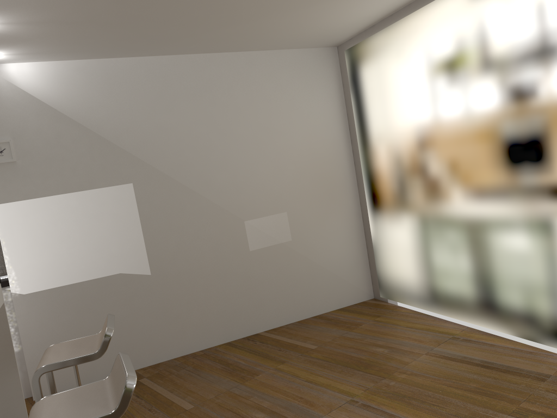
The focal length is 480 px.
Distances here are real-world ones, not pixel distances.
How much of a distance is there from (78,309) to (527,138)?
3744 millimetres

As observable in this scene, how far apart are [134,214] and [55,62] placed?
1.42 m

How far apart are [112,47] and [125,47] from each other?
11 centimetres

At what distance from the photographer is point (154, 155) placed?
172 inches

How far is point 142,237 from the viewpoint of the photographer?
4.33 metres

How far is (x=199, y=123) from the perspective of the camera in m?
4.53

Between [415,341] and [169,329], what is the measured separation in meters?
2.18

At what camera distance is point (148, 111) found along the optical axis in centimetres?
435

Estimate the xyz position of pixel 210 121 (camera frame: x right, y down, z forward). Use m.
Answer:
(-0.65, -0.83, 4.58)

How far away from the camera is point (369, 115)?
4.78 m

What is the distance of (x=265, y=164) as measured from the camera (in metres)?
4.80

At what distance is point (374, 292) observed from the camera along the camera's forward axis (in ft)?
17.4

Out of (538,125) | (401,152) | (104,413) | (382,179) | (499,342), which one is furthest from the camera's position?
(382,179)

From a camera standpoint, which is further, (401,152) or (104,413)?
(401,152)

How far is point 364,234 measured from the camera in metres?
5.28

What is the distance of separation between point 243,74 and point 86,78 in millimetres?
1439

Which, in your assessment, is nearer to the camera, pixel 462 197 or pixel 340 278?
pixel 462 197

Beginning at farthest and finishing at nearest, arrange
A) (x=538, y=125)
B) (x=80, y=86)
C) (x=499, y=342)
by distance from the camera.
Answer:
(x=80, y=86)
(x=499, y=342)
(x=538, y=125)

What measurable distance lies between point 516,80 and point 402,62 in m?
1.18

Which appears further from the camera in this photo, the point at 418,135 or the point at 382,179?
the point at 382,179

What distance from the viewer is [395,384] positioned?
129 inches

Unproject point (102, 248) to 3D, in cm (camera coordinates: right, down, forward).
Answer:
(-153, 34, 420)

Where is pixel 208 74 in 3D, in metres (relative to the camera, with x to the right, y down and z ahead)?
(-0.67, -1.27, 4.56)
